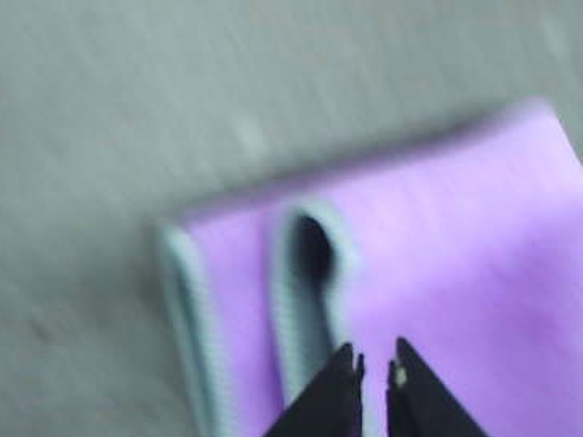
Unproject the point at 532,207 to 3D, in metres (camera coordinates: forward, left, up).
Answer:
(0.213, -0.073, 0.003)

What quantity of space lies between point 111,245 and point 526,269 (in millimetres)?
126

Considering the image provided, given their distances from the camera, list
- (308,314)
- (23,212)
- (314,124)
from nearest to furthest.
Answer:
(308,314) → (23,212) → (314,124)

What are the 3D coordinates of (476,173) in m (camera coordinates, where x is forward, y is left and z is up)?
(0.206, -0.054, 0.013)

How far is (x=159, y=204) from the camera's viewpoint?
23.4 cm

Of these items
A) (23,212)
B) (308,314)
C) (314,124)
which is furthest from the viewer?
(314,124)

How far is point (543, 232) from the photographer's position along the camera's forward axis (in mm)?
215

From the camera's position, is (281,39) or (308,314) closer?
(308,314)

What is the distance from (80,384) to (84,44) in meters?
0.109

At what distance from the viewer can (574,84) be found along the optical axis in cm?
26.8

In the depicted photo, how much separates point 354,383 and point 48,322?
0.442 ft

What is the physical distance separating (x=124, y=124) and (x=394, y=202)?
98mm

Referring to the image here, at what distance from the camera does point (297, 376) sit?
0.667 ft

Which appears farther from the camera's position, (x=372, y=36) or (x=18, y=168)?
(x=372, y=36)

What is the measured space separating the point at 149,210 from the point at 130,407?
0.059 m

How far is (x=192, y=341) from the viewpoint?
216 millimetres

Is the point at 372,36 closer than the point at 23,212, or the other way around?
the point at 23,212

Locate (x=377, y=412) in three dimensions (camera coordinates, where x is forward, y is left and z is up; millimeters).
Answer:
(205, -24, -54)

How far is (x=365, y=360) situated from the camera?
0.683ft

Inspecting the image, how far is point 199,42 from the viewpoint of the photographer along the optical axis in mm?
252

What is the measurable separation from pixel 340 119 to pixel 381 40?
0.119ft

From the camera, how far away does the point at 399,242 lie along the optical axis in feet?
0.633

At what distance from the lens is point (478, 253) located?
21.4 cm
